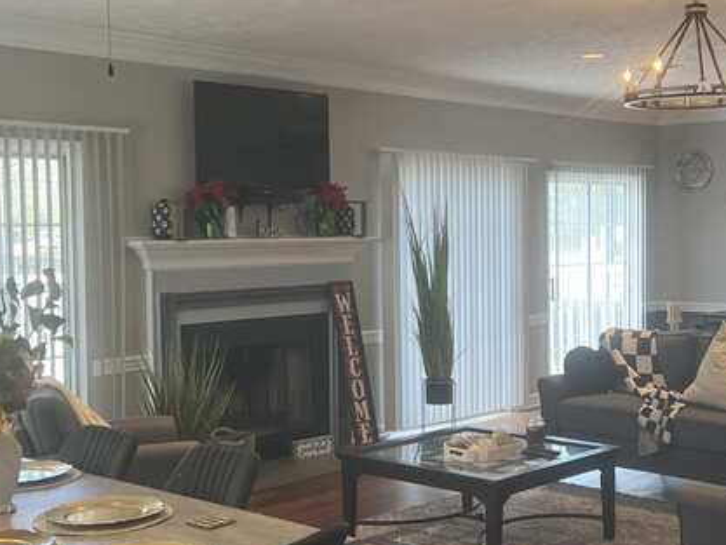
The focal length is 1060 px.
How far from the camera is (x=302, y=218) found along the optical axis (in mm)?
6997

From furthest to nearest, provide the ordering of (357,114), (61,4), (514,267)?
(514,267) > (357,114) > (61,4)

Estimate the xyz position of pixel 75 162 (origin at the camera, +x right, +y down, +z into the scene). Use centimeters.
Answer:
(-157, -60, 583)

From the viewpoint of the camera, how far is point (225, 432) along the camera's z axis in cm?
592

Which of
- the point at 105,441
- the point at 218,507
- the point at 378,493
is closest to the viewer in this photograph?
the point at 218,507

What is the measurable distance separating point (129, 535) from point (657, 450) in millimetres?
3862

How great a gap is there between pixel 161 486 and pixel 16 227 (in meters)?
1.71

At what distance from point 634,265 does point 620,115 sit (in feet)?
4.60

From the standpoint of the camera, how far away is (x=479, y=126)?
27.3 feet

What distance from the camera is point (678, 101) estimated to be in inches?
190

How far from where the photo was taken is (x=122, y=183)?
601 centimetres

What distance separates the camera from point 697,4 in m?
4.68

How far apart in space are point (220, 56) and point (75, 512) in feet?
13.2

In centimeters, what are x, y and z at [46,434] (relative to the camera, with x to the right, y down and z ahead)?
(-136, 70, 461)

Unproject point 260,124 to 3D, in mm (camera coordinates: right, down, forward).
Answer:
(-639, -922, 6606)

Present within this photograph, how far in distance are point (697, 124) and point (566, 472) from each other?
6021 millimetres

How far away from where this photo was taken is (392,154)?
7585 mm

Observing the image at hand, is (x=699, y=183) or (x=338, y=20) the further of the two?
(x=699, y=183)

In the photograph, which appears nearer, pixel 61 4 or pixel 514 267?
pixel 61 4

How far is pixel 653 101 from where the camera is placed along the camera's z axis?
15.5 ft

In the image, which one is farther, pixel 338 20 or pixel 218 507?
pixel 338 20

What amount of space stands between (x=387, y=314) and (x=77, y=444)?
398 cm

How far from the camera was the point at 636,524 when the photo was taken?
17.6 ft
